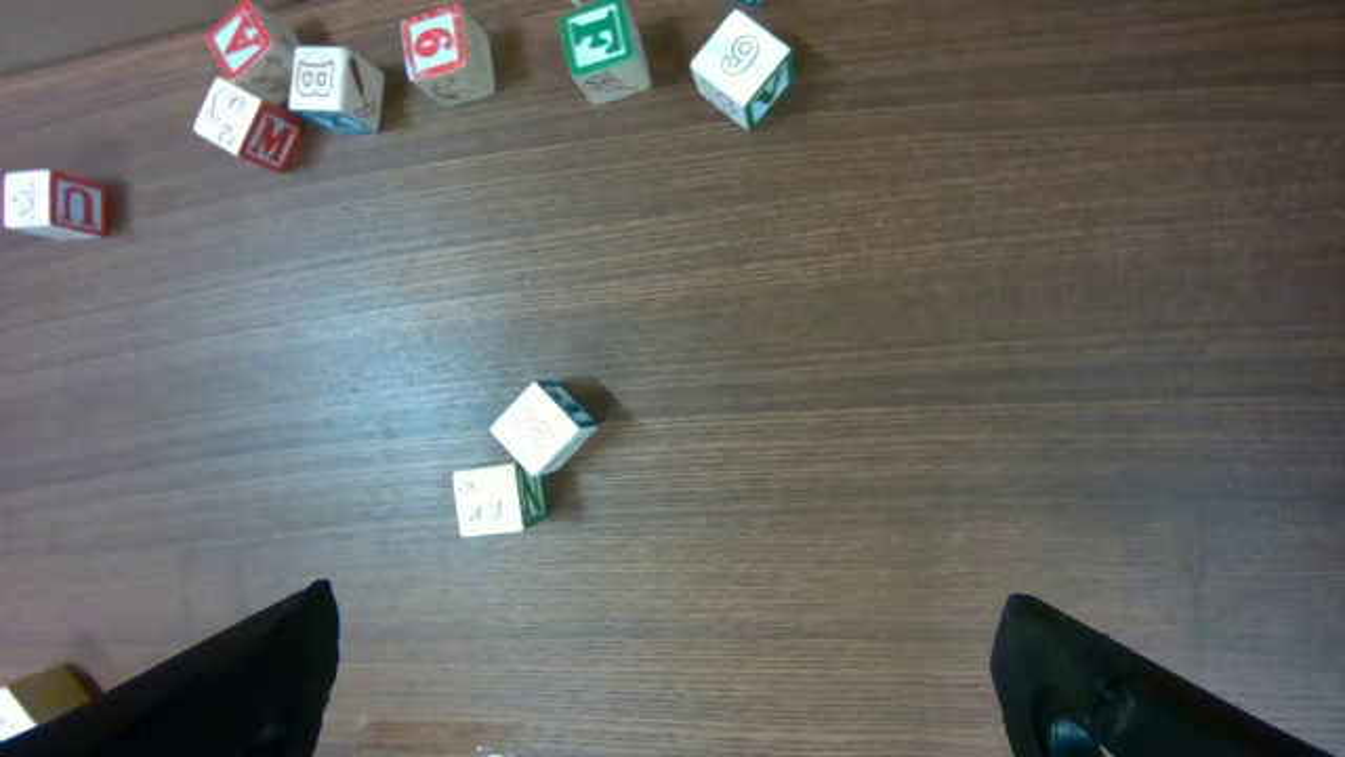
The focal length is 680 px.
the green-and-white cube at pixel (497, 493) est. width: 3.7 cm
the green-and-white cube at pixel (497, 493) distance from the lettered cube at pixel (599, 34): 20.2 cm
